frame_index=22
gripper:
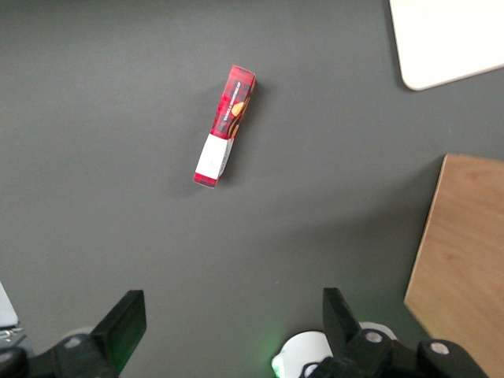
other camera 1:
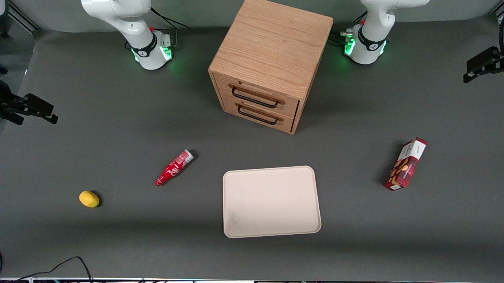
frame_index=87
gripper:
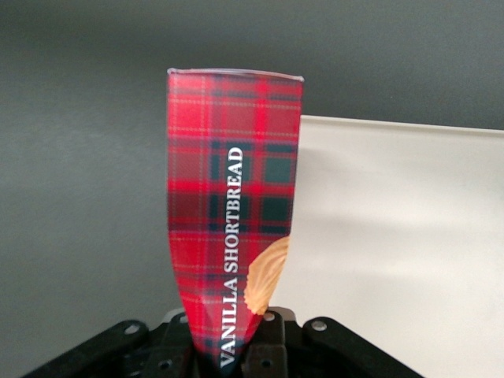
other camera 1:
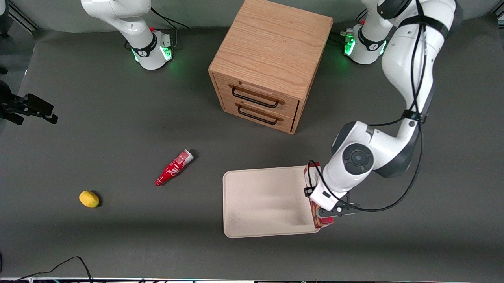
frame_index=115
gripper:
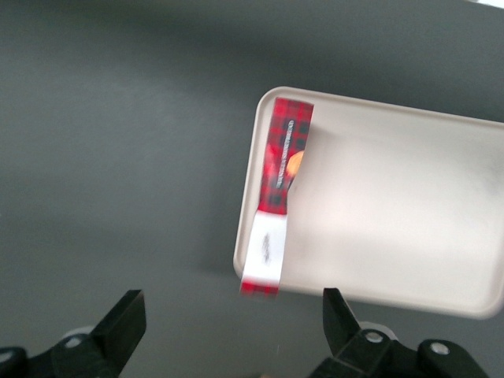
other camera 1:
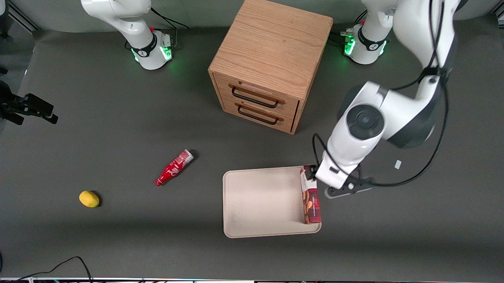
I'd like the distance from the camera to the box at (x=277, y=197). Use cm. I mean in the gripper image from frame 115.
Approximately 31.4 centimetres
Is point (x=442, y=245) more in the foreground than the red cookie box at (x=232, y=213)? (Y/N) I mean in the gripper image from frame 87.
N
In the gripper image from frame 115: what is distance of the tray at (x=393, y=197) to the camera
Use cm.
Approximately 41.2 centimetres
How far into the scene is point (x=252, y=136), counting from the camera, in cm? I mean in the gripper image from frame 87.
Approximately 9.5 centimetres
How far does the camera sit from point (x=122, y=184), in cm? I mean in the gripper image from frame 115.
Approximately 41.4 centimetres
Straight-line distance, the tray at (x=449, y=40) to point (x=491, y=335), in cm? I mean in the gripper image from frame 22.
Approximately 52.5 centimetres
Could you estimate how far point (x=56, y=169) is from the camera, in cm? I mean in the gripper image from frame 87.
Approximately 27.7 centimetres
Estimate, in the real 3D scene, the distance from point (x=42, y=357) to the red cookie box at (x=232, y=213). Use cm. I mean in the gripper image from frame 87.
Approximately 30.7 centimetres
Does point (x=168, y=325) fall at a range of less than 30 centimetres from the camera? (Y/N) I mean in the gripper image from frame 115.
N
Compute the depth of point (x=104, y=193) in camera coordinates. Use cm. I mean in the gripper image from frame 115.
Approximately 41.5 centimetres
